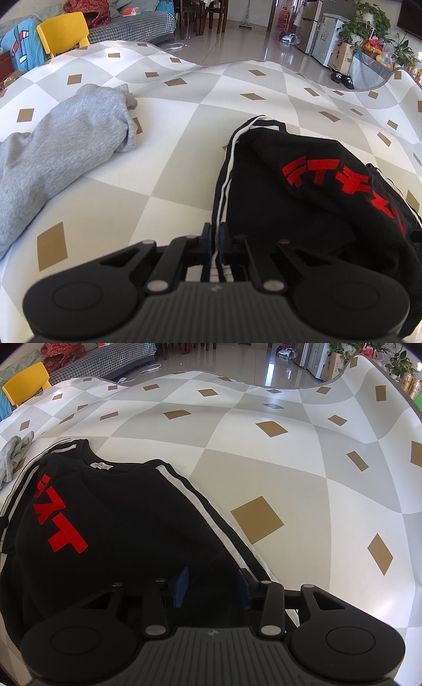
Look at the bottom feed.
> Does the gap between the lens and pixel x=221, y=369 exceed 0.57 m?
Yes.
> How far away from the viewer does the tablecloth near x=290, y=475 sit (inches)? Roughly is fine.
9 in.
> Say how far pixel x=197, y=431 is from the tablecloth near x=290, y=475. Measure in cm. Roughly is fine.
16 cm.
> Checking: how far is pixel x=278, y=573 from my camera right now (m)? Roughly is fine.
0.17 m.
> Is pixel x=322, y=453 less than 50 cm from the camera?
Yes.
